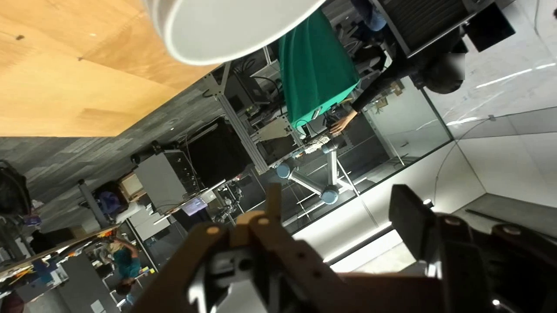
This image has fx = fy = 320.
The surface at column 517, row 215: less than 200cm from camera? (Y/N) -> N.
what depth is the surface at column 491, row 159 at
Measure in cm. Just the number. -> 428
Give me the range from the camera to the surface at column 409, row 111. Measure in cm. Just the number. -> 523
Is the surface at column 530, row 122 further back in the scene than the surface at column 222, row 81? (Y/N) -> Y.
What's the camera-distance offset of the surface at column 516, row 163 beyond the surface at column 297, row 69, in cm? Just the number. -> 165
